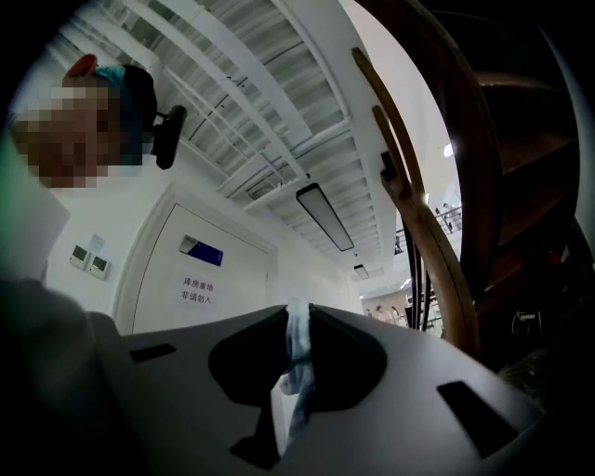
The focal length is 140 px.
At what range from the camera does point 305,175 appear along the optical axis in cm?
97.0

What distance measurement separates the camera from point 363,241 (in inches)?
97.88

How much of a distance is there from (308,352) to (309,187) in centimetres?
106.8

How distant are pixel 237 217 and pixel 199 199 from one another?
359 mm

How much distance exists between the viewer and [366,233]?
2.276 meters

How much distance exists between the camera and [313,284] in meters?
1.990

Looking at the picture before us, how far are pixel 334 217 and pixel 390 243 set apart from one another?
160.8cm

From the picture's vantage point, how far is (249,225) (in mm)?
1277

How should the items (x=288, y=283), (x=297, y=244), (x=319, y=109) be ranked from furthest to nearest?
(x=297, y=244) → (x=288, y=283) → (x=319, y=109)

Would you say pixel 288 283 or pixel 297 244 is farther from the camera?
pixel 297 244

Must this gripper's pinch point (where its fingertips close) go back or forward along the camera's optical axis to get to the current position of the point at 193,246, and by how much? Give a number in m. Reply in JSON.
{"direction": "forward", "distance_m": 0.648}

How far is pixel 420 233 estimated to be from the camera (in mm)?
691

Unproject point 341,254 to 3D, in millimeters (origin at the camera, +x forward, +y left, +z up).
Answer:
(2875, -839, -340)

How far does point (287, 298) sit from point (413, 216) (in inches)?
51.33

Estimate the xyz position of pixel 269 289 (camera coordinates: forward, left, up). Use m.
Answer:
(1.204, 0.290, -0.463)

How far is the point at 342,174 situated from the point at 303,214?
688 millimetres

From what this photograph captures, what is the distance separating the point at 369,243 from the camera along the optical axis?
256.1 centimetres

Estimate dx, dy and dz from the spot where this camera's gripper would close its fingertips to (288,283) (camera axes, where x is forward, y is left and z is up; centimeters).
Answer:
(138.2, 13.3, -43.8)

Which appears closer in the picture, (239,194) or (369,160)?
(369,160)

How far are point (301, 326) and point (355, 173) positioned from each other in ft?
4.927

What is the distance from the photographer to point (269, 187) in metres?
1.375

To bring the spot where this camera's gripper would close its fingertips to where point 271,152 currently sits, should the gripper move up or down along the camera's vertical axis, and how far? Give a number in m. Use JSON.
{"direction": "up", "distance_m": 0.624}

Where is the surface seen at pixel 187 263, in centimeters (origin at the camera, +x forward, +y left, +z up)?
(68.8, 67.0, -15.0)

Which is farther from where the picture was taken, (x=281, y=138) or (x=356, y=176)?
(x=356, y=176)

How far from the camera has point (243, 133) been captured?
0.901 m

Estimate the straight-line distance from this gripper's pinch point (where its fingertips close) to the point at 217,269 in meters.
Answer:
0.941

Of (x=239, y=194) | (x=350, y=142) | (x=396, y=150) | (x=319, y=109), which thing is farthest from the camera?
(x=239, y=194)
